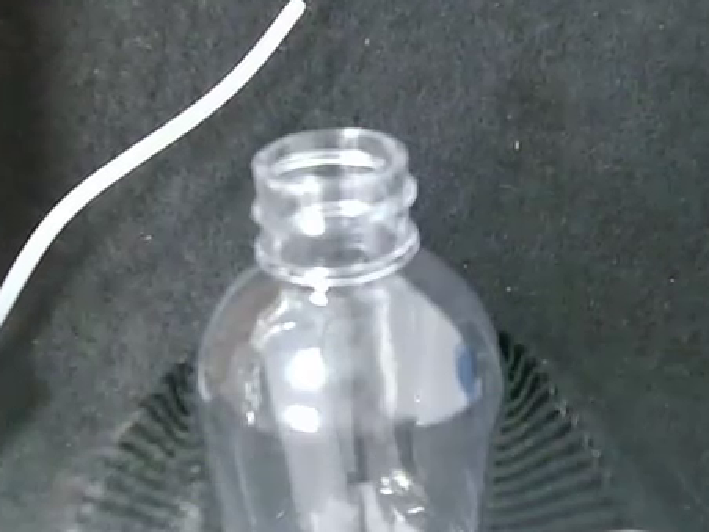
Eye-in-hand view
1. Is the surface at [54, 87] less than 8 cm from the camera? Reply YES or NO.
NO.
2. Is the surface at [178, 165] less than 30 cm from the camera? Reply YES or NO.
YES.
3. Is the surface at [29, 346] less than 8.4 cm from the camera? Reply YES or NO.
NO.
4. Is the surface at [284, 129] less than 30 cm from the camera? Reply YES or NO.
YES.
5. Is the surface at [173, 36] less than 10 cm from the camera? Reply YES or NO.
NO.
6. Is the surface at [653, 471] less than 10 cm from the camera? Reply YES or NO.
NO.
